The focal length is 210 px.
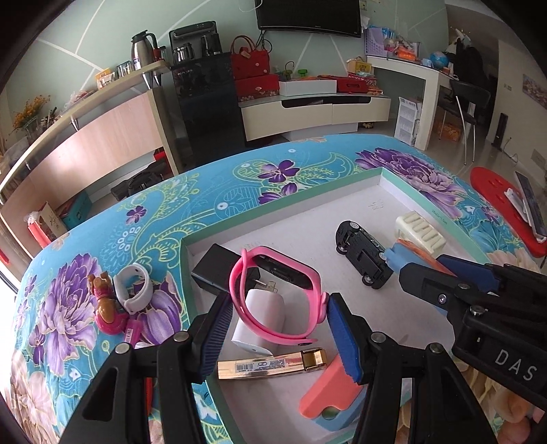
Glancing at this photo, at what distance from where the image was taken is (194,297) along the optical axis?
182 mm

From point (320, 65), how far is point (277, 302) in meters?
1.907

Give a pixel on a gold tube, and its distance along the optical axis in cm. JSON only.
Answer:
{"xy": [270, 365], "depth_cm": 13.1}

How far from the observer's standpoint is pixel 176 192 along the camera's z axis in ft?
1.026

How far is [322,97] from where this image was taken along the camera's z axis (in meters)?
1.179

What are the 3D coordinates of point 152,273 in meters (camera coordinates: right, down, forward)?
(-0.154, 0.040, 0.224)

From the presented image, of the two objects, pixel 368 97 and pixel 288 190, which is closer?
pixel 288 190

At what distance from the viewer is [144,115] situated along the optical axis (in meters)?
0.909

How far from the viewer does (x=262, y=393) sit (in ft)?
0.435

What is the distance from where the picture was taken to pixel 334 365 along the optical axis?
0.418 ft

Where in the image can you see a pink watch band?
(277,297)

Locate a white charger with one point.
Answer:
(259,318)

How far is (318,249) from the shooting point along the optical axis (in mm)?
221

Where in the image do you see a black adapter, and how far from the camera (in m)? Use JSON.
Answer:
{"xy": [213, 269], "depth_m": 0.183}

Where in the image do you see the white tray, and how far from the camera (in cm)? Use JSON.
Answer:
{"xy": [393, 178], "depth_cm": 25.7}

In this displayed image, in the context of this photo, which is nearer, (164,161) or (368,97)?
(164,161)

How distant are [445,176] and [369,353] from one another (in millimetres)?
407

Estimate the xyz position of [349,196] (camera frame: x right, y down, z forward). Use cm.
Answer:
(10.0, -6.2, 27.4)

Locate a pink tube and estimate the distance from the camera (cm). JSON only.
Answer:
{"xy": [131, 331], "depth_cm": 16.4}

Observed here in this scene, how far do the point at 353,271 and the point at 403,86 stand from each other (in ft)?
8.368

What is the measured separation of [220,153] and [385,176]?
3.645 ft

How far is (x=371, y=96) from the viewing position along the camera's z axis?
1275 mm
